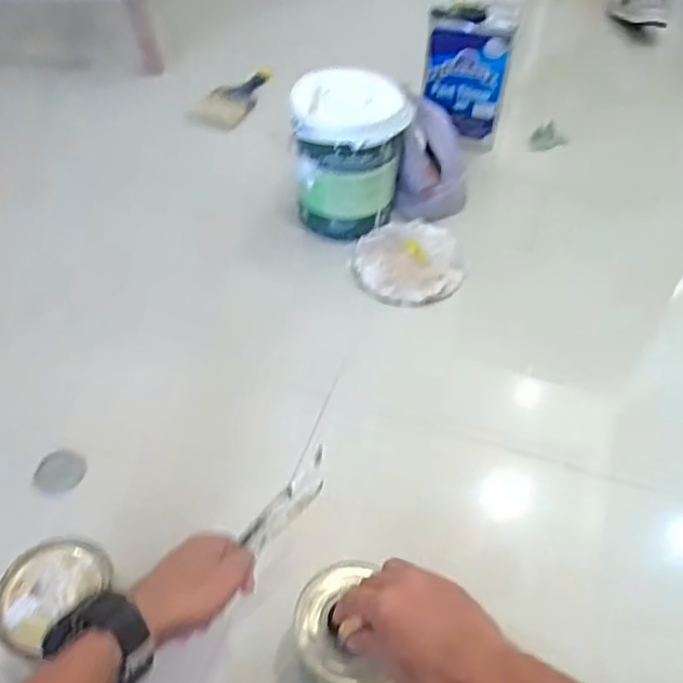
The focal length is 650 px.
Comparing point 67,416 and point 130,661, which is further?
point 67,416

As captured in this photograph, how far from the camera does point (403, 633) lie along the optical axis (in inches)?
17.74

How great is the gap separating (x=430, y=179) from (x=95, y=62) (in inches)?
36.68

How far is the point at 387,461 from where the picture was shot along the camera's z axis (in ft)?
2.649

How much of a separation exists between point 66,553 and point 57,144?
1.255 metres

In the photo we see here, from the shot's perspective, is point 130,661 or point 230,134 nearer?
point 130,661

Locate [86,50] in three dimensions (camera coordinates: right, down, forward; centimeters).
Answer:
(-58.5, -67.0, 148.5)

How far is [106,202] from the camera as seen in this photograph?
1710mm

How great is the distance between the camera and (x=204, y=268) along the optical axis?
55.43 inches

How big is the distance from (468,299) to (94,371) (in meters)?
0.657

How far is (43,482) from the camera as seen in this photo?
0.784 meters

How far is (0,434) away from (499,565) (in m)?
0.727

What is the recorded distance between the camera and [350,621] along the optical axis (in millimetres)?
522

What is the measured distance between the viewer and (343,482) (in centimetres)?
78.8

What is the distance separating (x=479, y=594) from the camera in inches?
29.19

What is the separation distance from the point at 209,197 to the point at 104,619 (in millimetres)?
1052

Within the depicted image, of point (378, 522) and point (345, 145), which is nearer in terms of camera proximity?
point (378, 522)

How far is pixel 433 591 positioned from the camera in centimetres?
47.0

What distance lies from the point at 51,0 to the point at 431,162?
94.2 centimetres

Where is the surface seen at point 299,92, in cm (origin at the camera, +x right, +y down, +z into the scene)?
(-6.3, -37.7, 97.7)

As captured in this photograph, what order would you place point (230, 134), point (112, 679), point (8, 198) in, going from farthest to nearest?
point (8, 198) → point (230, 134) → point (112, 679)

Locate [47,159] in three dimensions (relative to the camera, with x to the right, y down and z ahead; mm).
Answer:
(-715, -442, 1569)

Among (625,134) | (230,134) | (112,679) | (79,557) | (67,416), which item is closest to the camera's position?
(112,679)
